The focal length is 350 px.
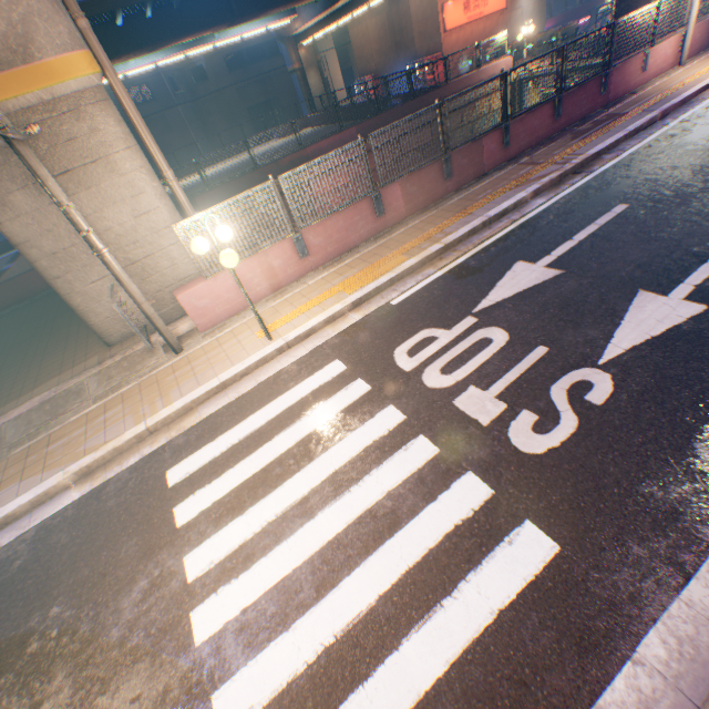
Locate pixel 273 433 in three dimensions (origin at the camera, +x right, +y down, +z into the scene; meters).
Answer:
(-1.22, 1.19, 5.30)

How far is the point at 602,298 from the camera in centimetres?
543

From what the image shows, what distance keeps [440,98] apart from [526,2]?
19866 mm

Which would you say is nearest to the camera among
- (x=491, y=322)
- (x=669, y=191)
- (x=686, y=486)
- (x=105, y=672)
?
(x=686, y=486)

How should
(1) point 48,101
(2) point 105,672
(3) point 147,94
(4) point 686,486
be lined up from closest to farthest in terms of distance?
(4) point 686,486
(2) point 105,672
(1) point 48,101
(3) point 147,94

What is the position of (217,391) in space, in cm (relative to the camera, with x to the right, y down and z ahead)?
(-247, 67, 640)

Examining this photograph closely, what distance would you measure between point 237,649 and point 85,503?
11.9 feet

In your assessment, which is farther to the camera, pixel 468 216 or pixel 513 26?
pixel 513 26

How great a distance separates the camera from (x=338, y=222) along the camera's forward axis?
28.1 feet

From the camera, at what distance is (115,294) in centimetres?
737

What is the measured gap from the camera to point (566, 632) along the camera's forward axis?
2.76 meters

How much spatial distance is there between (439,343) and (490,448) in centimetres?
206

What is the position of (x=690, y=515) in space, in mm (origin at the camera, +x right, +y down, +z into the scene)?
(2919, 1400, 3078)

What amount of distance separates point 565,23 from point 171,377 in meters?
54.1

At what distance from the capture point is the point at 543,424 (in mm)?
4129

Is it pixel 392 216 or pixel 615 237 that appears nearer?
pixel 615 237

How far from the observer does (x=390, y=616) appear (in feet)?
10.4

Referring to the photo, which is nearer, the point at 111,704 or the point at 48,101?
the point at 111,704

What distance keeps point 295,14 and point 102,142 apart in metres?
32.4

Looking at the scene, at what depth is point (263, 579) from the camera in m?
3.73

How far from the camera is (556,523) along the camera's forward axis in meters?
3.33

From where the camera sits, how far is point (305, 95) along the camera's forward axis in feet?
119

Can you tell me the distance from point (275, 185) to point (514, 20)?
120 feet
